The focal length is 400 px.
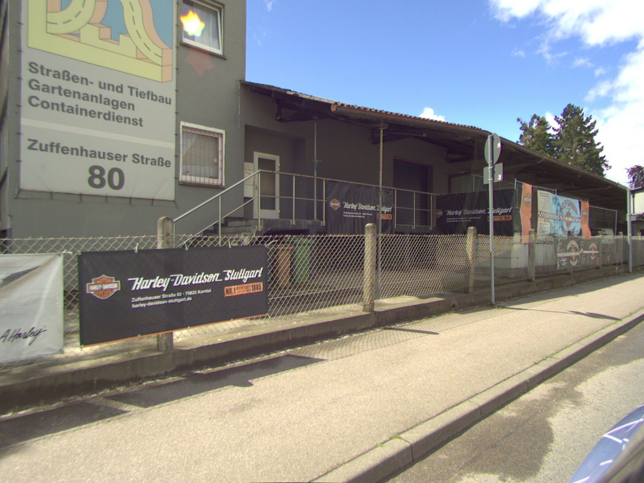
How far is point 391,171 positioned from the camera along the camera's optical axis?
48.4ft

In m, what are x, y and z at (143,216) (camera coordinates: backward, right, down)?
(-8.65, -3.98, -0.54)

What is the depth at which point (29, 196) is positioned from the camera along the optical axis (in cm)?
719

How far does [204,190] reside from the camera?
9672mm

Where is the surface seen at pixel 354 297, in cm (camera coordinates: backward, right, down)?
(-757, 60, 101)

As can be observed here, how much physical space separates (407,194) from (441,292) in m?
8.11

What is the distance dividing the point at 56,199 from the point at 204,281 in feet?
17.8

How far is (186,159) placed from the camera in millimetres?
9509

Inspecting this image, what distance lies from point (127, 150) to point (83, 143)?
86 centimetres

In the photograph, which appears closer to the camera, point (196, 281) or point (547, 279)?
point (196, 281)

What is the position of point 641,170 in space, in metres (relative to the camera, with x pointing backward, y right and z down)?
(-70.48, 53.37, -11.39)

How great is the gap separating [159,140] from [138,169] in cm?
84

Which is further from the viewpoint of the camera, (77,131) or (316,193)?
(316,193)

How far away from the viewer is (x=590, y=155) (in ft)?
216

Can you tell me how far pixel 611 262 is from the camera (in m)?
17.5

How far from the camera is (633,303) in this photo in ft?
29.1

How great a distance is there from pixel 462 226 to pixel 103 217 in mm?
10136

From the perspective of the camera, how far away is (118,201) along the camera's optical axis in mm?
8316

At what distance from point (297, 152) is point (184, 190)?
414 cm

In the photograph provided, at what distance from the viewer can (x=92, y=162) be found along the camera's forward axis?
794 cm

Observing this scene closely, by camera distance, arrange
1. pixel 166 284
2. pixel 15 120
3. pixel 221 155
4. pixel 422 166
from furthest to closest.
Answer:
1. pixel 422 166
2. pixel 221 155
3. pixel 15 120
4. pixel 166 284

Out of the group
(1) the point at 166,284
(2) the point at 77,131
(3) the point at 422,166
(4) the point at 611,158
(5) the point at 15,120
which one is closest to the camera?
(1) the point at 166,284

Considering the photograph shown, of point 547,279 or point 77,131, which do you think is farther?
point 547,279
